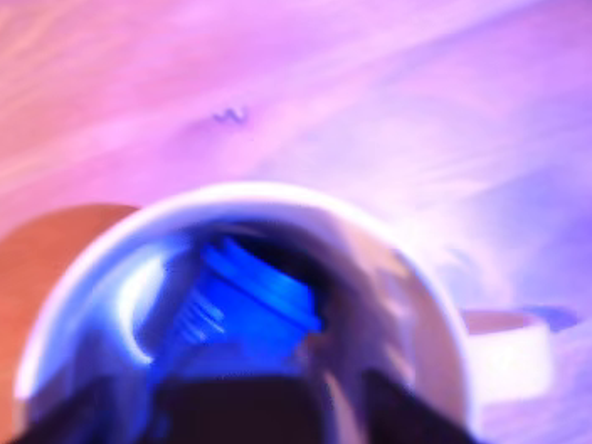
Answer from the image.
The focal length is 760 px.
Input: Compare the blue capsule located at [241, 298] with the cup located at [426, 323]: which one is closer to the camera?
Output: The cup is closer.
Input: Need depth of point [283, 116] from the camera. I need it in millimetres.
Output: That's 217 millimetres.
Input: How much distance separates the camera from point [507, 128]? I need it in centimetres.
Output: It's about 23.1 centimetres away.
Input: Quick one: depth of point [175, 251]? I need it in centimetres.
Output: Roughly 19.9 centimetres.
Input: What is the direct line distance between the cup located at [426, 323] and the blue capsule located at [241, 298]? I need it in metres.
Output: Somewhere around 0.047 metres.
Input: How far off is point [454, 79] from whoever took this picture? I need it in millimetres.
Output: Roughly 228 millimetres.
